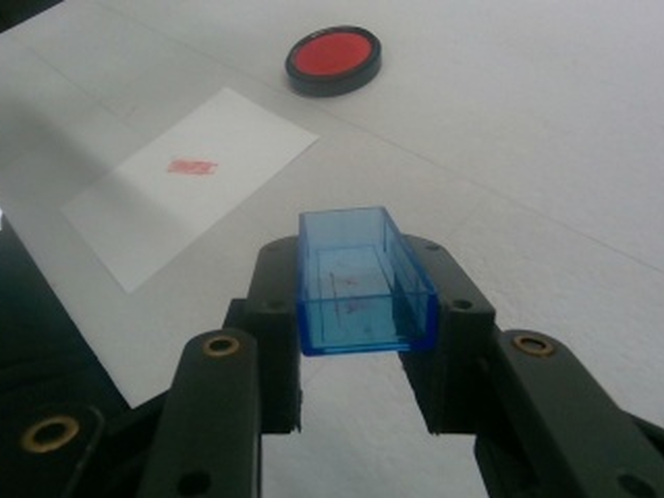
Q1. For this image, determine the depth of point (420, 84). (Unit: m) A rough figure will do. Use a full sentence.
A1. The z-distance from the camera to point (420, 84) is 0.30 metres.

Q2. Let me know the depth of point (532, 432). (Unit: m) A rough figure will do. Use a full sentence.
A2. In this image, the depth of point (532, 432) is roughly 0.06 metres.

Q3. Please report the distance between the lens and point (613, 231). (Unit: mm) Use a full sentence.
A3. In this image, the depth of point (613, 231) is roughly 213 millimetres.

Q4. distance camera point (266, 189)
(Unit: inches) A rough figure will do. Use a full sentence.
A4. The distance between the lens and point (266, 189) is 11 inches.

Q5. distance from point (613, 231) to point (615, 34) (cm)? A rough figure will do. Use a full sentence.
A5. A string stretched from point (613, 231) to point (615, 34) would measure 16 centimetres.

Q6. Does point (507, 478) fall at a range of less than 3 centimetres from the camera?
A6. No

